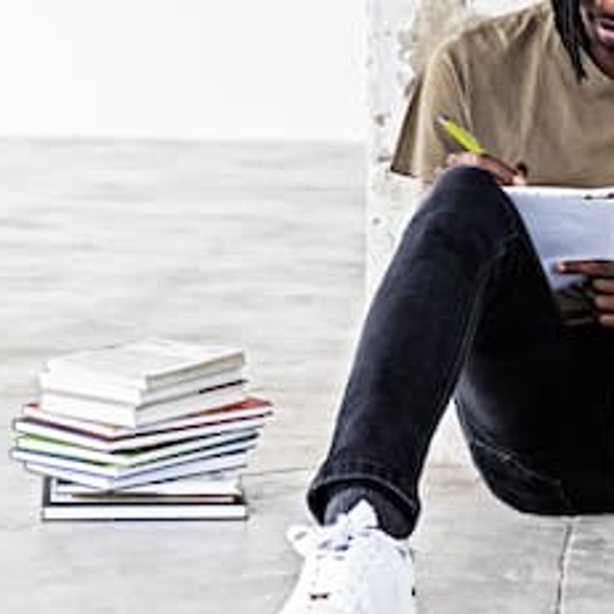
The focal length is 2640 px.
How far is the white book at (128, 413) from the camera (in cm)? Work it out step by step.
Edges: (36, 410), (249, 398)
Actual size ≈ 24.9 cm
Apparent size = √((249 - 36)² + (410 - 398)²) = 213 px
Distance = focal length · actual size / apparent size = 2640 · 24.9 / 213 = 308.6 cm
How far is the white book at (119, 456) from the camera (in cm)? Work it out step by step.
Edges: (9, 453), (251, 450)
Actual size ≈ 28.4 cm
Apparent size = √((251 - 9)² + (453 - 450)²) = 242 px
Distance = focal length · actual size / apparent size = 2640 · 28.4 / 242 = 309.8 cm
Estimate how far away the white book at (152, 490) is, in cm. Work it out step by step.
Edges: (49, 488), (242, 485)
Actual size ≈ 22.9 cm
Apparent size = √((242 - 49)² + (488 - 485)²) = 193 px
Distance = focal length · actual size / apparent size = 2640 · 22.9 / 193 = 313.2 cm
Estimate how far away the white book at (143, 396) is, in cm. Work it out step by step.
Edges: (42, 393), (245, 383)
Actual size ≈ 23.7 cm
Apparent size = √((245 - 42)² + (393 - 383)²) = 203 px
Distance = focal length · actual size / apparent size = 2640 · 23.7 / 203 = 308.2 cm
